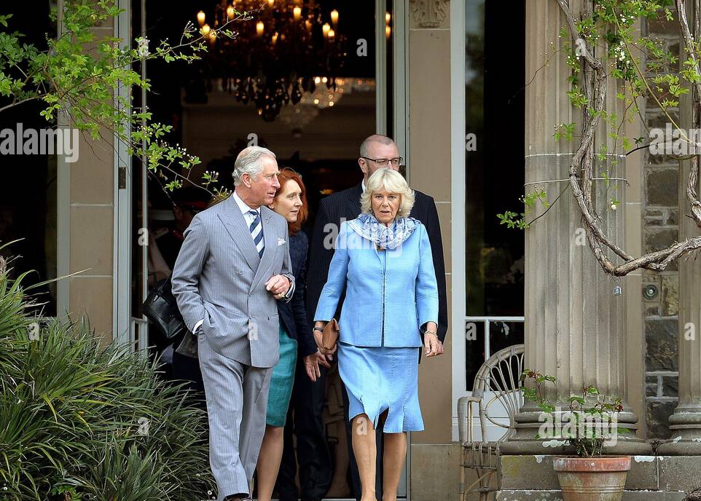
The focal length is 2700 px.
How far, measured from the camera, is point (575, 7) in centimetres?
1561

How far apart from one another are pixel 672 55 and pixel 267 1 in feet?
22.5

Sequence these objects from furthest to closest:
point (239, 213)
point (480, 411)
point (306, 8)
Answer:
point (306, 8), point (480, 411), point (239, 213)

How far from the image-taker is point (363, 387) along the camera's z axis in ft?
46.9

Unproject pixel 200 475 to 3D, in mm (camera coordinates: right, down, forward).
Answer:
(-819, 1224, 14690)

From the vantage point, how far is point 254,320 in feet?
45.9

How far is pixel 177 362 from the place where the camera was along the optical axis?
53.4ft

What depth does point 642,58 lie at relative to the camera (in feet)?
60.9

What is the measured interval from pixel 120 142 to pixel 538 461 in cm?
523

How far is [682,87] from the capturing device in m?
15.1

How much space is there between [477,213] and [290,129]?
10.8 m

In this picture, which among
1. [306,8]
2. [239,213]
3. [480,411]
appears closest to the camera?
[239,213]

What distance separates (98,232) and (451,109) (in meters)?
2.63

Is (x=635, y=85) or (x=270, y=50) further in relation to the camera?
(x=270, y=50)

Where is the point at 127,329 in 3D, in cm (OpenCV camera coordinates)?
(-155, 55, 1877)

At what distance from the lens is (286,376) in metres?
15.1

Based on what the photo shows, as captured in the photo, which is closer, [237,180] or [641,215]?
[237,180]

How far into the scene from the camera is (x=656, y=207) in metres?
19.4

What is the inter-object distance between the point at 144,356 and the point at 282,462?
1.20 meters

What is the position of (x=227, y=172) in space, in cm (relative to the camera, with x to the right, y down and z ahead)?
(-117, -74, 2576)

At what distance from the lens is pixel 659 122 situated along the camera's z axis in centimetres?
1928

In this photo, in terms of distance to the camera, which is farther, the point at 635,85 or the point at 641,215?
the point at 641,215

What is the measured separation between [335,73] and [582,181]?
910 centimetres
